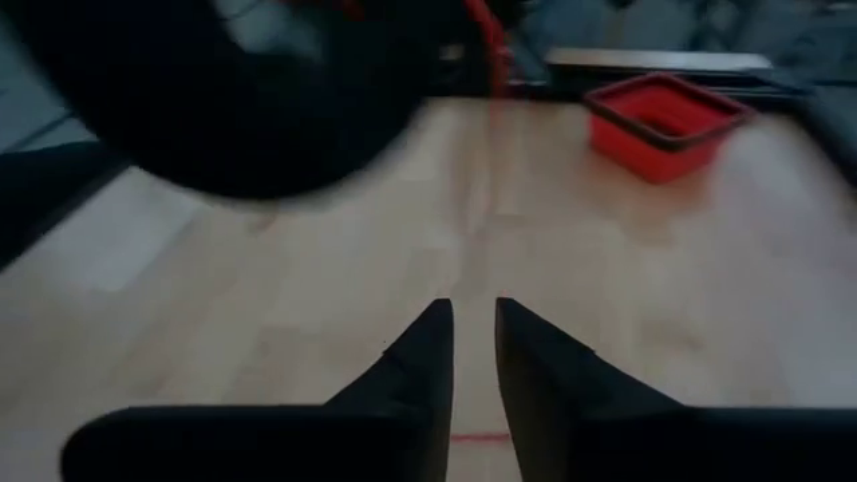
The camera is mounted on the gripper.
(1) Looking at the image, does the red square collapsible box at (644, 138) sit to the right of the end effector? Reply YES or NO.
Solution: YES
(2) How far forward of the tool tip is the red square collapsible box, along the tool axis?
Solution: 30.8 cm
